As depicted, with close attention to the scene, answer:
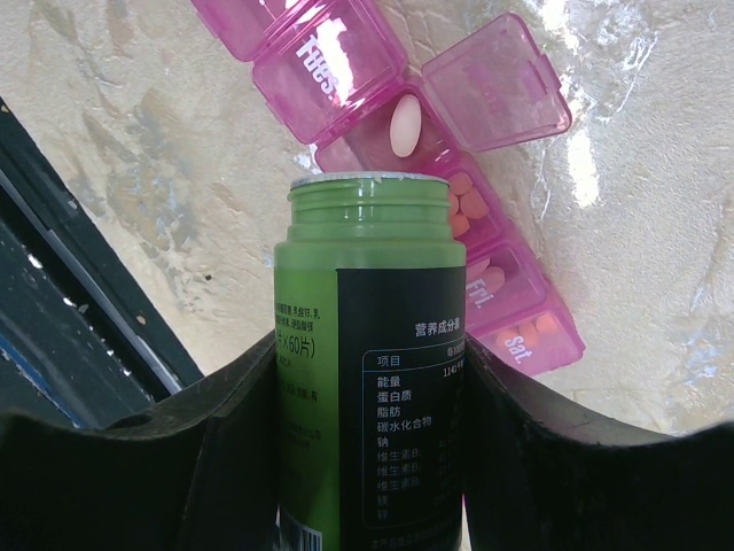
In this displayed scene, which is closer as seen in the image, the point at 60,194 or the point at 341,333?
the point at 341,333

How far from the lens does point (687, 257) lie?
15.8 cm

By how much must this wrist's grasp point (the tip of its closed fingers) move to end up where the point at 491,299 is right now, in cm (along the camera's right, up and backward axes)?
(4.1, 1.2, -0.5)

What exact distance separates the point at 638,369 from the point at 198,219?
0.632 feet

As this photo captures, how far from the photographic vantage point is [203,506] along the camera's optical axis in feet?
0.216

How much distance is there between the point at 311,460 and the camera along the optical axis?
0.101 m

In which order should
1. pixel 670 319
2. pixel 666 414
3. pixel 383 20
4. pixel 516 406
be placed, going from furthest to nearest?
pixel 666 414 → pixel 670 319 → pixel 383 20 → pixel 516 406

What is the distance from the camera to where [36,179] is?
0.208 metres

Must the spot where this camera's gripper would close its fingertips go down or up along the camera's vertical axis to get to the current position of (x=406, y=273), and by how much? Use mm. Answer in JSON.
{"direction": "up", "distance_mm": 20}

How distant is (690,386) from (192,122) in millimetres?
225

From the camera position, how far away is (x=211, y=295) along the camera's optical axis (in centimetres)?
20.7

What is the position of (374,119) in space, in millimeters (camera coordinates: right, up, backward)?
(-1, 51, -142)

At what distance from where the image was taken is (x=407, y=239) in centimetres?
9.9

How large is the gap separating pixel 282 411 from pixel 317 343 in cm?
2.3

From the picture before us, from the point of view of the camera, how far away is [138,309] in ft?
0.798

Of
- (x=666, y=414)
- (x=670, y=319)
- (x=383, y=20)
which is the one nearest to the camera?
(x=383, y=20)

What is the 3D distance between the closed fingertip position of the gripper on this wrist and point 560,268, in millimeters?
77

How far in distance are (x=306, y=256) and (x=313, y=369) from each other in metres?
0.024

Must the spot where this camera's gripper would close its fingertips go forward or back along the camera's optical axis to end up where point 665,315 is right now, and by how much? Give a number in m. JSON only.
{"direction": "forward", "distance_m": 0.022}

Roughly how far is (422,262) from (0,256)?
220 millimetres

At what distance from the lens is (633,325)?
0.577 feet

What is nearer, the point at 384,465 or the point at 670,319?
the point at 384,465

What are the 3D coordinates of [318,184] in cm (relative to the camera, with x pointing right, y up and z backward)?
(-1.3, 2.2, -10.0)

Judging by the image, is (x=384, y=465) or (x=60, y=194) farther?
(x=60, y=194)

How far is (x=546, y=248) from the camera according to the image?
16.5 cm

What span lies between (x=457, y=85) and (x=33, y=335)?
251 millimetres

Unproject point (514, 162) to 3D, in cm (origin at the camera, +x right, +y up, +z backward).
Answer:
(4.6, 4.0, -15.1)
